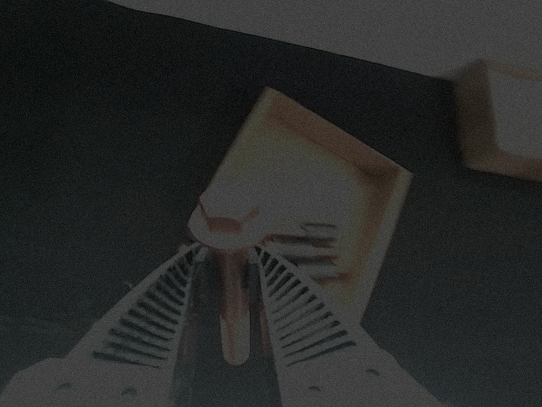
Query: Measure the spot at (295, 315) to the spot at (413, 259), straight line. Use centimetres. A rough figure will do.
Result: 33
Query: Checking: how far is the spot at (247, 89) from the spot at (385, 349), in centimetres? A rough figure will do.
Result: 28
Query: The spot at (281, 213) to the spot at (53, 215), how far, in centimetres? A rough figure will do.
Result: 19
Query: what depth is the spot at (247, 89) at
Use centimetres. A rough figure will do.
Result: 40
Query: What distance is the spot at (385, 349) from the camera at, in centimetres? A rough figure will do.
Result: 35
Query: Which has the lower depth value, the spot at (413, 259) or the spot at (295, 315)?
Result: spot at (295, 315)
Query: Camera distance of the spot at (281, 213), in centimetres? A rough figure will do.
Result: 36
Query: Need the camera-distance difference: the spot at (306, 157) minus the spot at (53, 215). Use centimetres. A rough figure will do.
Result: 7
